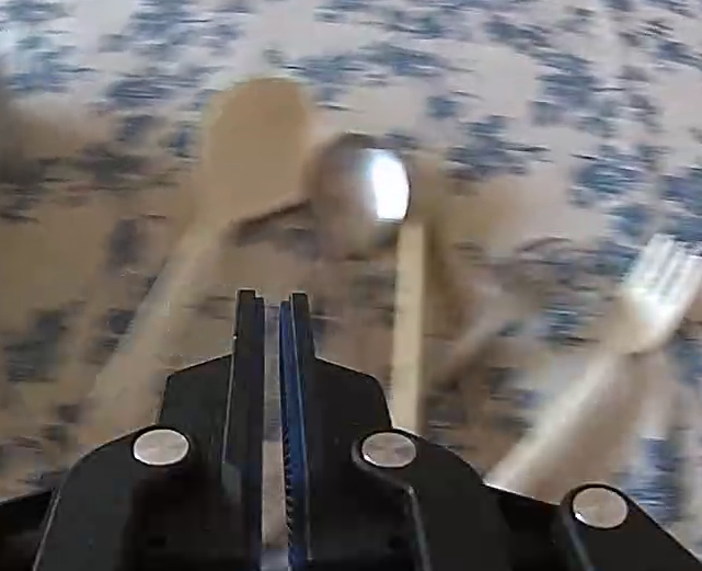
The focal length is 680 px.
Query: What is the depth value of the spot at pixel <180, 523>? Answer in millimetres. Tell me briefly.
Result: 77 mm or so.
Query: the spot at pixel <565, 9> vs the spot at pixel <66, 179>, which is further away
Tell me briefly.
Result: The spot at pixel <565, 9>, I'd say.
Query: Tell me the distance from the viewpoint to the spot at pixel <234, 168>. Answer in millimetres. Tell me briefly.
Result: 270 mm from the camera.
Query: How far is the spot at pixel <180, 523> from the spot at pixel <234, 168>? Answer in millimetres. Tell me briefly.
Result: About 210 mm, straight-line.
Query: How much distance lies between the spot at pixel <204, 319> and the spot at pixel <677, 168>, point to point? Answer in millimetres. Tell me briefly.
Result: About 232 mm apart.
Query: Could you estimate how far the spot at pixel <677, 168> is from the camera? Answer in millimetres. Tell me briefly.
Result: Roughly 302 mm.
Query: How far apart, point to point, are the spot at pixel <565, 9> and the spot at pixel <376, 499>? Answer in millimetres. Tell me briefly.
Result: My estimate is 371 mm.
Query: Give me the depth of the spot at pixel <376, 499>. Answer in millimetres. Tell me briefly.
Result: That's 82 mm.
